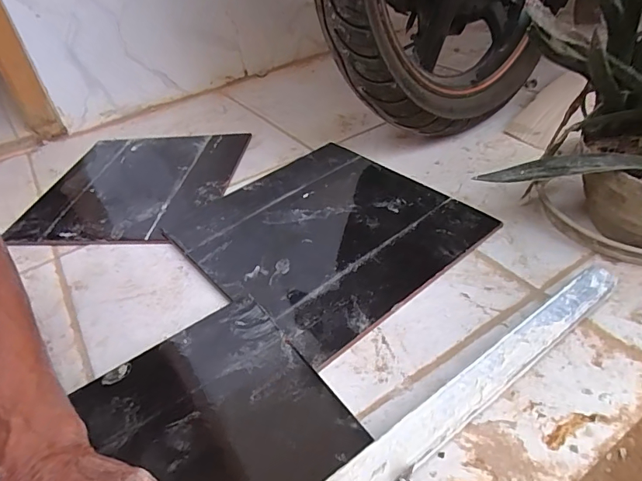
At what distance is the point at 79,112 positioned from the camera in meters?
0.825

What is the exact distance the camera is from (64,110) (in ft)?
2.672

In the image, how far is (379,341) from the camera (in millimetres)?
418

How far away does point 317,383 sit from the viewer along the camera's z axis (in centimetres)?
37.5

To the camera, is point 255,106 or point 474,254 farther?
point 255,106

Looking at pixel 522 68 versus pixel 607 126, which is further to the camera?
pixel 522 68

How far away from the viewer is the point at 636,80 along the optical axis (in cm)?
38.2

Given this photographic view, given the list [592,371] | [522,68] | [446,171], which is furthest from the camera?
[522,68]

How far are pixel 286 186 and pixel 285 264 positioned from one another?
15.7 cm

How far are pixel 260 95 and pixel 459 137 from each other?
439 mm

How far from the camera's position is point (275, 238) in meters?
0.532

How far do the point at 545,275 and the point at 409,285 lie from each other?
140 mm

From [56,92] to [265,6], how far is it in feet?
1.518

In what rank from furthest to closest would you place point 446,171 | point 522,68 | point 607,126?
point 522,68, point 446,171, point 607,126

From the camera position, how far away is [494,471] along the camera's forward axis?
0.325 m

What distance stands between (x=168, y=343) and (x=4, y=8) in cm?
68.9

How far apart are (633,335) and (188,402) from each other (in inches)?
15.39

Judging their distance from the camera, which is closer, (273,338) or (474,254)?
(273,338)

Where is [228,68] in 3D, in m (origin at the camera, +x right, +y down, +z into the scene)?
(-0.206, -0.381, 0.982)

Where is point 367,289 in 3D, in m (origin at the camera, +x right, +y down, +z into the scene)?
(0.047, 0.050, 0.456)

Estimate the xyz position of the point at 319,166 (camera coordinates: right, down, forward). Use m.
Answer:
(-0.003, -0.108, 0.649)

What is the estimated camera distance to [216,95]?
0.955 m

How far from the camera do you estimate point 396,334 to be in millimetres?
423
